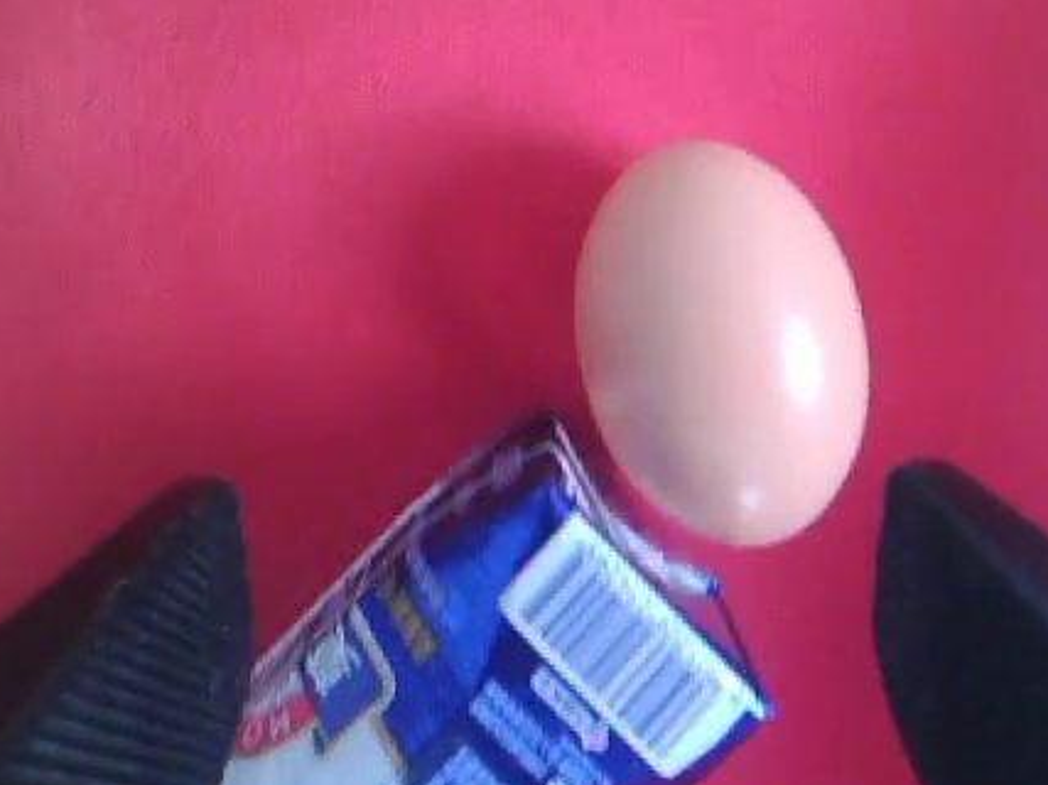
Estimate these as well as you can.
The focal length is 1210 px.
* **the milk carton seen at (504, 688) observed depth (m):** 0.153
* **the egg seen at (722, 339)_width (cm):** 4.0
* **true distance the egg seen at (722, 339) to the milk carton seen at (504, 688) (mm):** 52
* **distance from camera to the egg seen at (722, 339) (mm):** 158
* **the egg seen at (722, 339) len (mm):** 58
